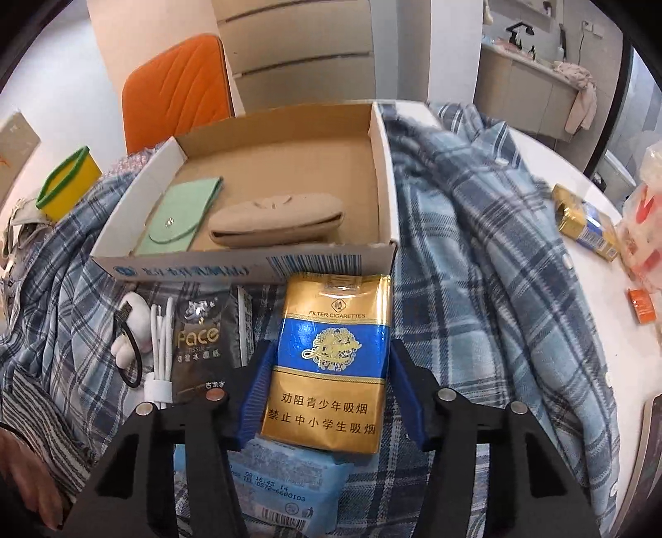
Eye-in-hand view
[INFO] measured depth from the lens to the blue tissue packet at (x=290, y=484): 76 mm
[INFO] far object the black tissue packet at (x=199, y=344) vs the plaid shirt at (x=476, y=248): the plaid shirt
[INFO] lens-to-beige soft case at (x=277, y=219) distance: 118 mm
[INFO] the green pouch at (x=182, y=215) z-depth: 192 mm
